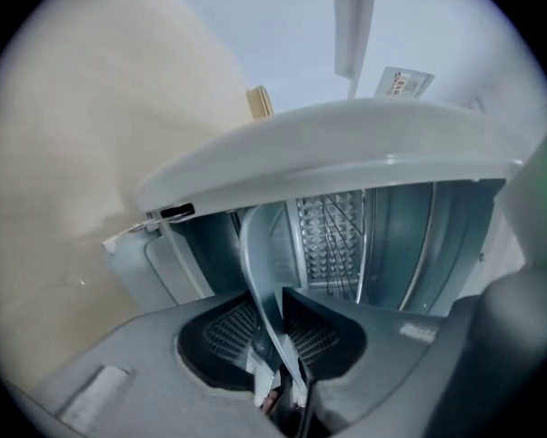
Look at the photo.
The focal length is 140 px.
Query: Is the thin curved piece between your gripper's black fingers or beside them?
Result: Between
Query: Given pixel (172,136) and pixel (298,232), return the one closer to the camera.
Result: pixel (172,136)
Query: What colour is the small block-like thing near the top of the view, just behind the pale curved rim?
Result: It is tan, like light wood.
Query: Depth estimate for pixel (330,280), please. I need it in centimeters.
Result: 35.1
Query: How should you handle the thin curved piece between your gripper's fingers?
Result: Hold it gently and steadily so it doesn't bend, crack or slip.
Query: How far from the spot at (339,232) is pixel (373,240), in centimeters?
Result: 8.0
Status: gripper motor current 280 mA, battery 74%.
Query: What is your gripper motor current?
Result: 280 mA
